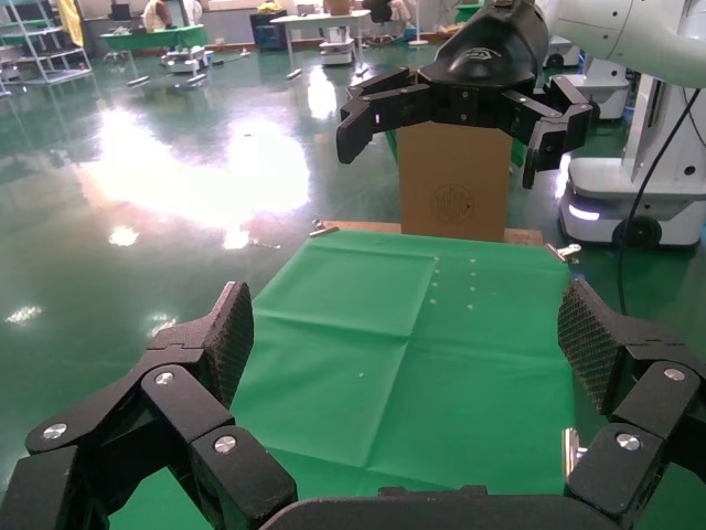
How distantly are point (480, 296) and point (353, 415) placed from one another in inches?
14.77

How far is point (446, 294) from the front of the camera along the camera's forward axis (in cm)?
93.8

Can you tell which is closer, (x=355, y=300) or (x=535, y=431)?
(x=535, y=431)

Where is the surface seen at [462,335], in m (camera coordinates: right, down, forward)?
(0.193, 0.123, 0.832)

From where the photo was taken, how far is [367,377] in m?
0.76

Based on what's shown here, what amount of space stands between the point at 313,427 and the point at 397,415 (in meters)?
0.12

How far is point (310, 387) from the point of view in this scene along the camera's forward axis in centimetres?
73.7

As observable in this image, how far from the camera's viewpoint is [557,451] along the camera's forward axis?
0.63 m

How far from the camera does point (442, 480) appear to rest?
1.969 feet

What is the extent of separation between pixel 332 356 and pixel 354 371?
5.1 cm

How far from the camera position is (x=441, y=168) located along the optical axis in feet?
5.54

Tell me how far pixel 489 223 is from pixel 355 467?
4.365 ft

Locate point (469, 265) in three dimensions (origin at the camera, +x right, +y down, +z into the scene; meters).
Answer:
(0.251, 0.002, 1.022)

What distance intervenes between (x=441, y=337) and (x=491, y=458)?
0.804 feet

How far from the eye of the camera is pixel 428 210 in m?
1.79

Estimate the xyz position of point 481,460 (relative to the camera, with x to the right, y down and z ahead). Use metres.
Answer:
(0.170, 0.259, 0.621)

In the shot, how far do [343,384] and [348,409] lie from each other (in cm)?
4.7

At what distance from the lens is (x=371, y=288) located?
3.131 feet

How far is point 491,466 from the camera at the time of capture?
61.4 cm
